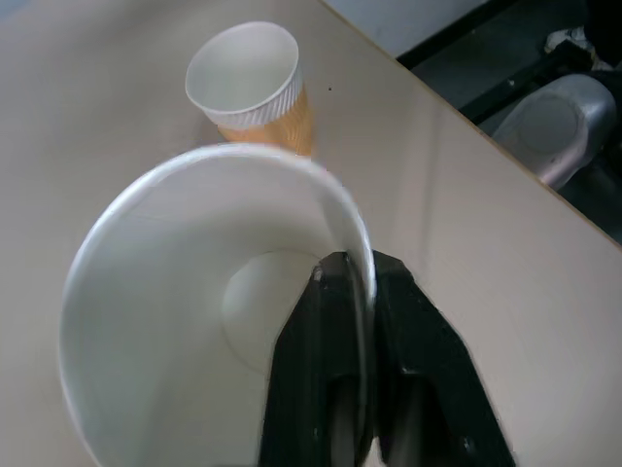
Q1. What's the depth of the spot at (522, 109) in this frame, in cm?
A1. 40.8

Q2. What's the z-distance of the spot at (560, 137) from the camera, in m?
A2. 0.390

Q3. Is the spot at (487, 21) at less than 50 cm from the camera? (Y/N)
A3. N

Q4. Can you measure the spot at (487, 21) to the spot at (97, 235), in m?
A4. 1.312

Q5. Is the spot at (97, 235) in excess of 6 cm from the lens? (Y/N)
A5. Y

